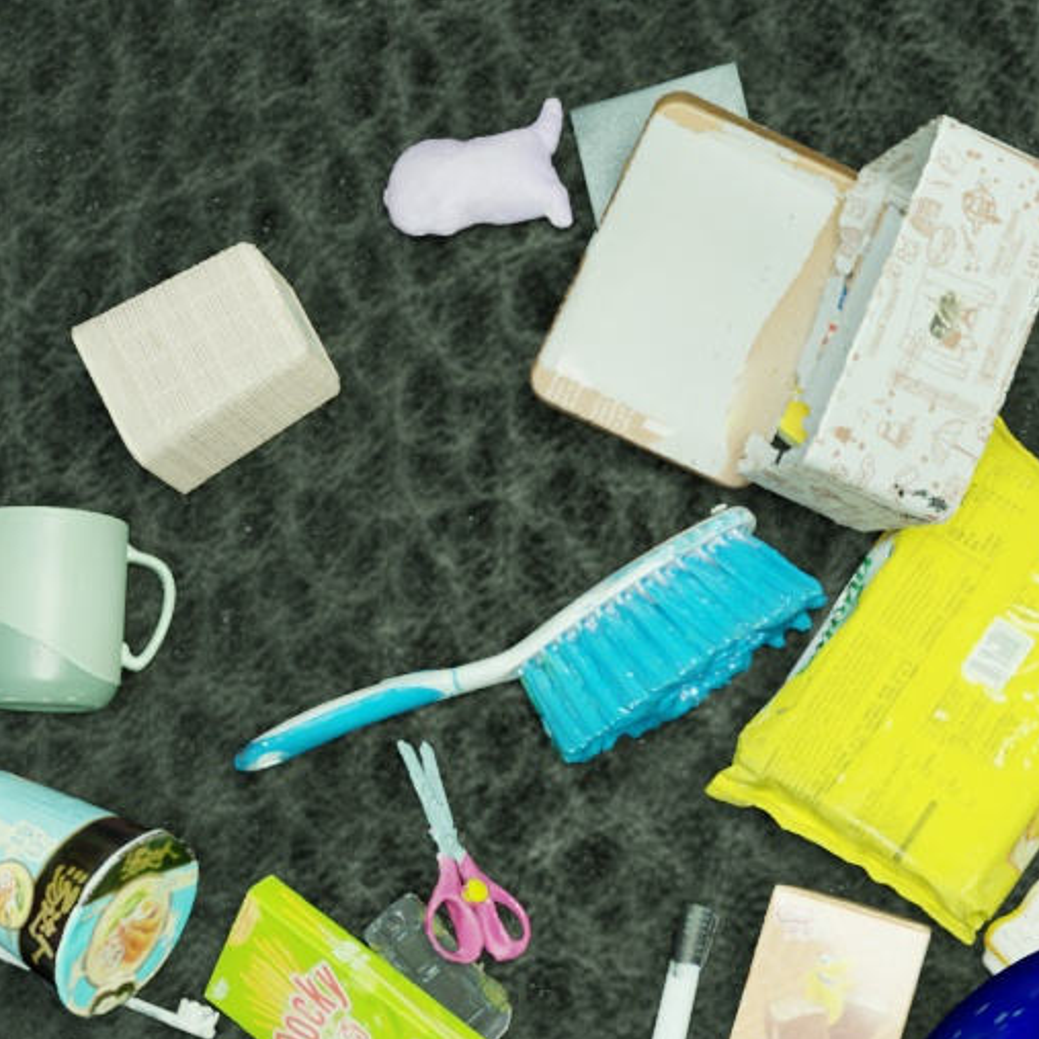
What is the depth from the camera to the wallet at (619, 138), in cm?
103.5
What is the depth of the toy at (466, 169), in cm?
105.0
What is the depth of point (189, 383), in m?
1.000
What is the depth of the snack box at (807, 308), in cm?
99.9
